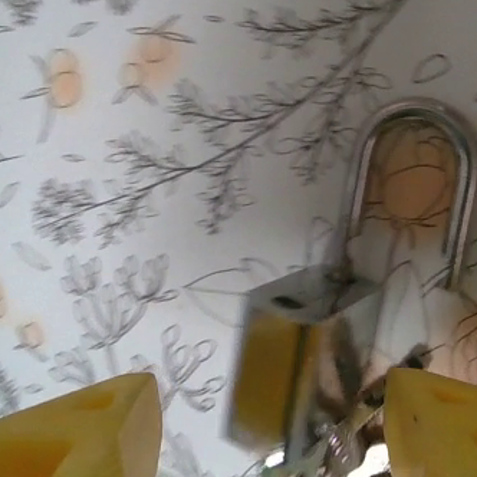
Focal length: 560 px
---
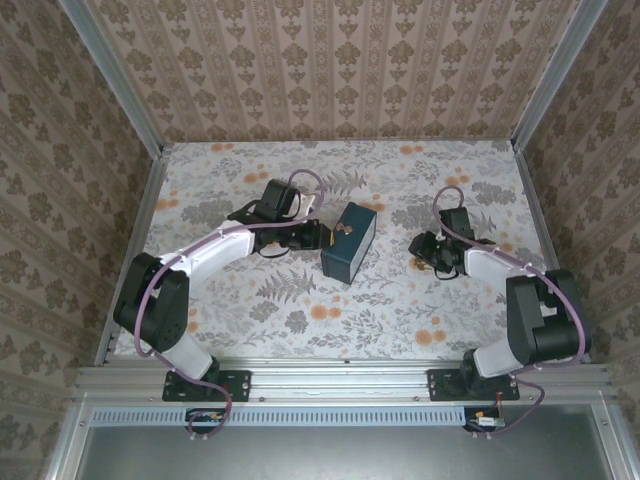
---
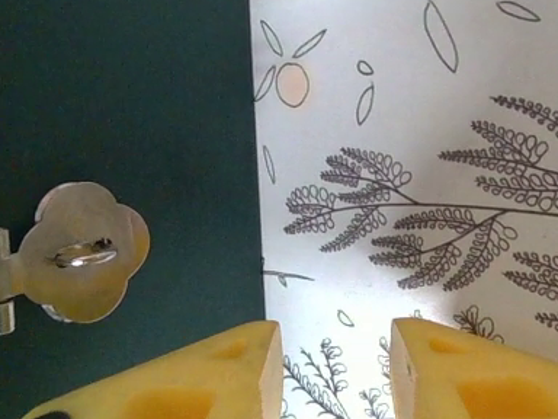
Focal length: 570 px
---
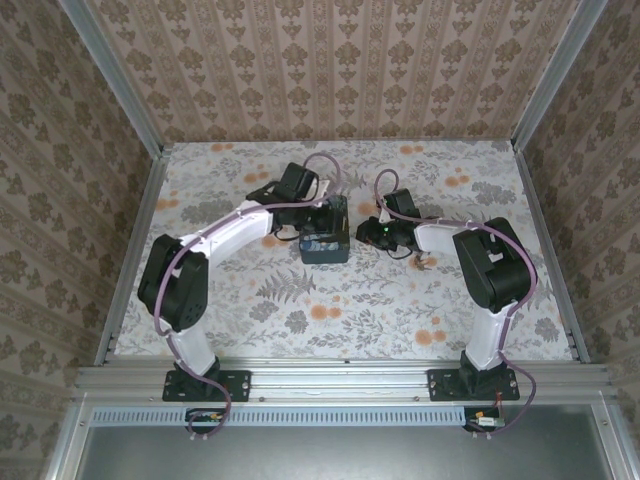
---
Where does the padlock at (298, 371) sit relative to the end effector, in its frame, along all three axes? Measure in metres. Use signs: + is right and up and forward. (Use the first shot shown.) [0.004, 0.004, 0.002]
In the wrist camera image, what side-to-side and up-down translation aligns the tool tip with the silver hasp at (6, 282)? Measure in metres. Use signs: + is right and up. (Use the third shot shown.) [-0.048, 0.017]
